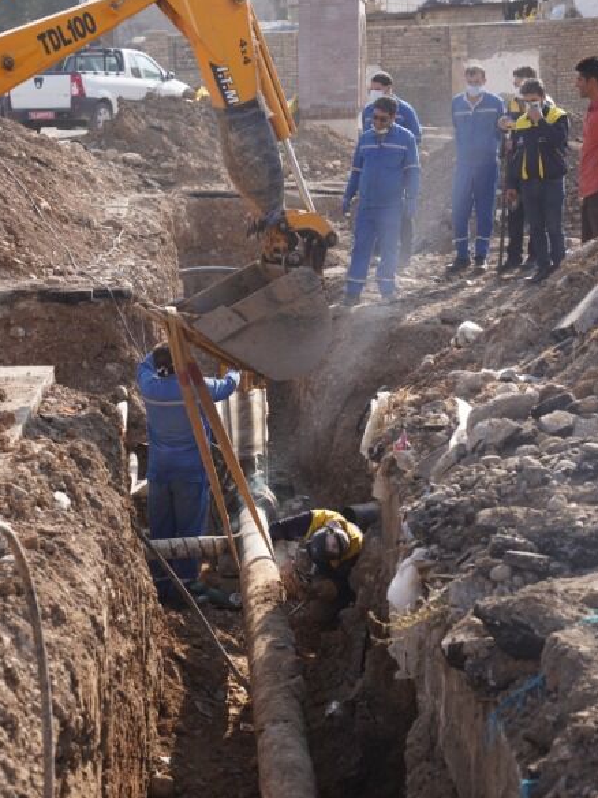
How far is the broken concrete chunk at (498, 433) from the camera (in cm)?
696.1
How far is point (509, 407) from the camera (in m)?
7.180
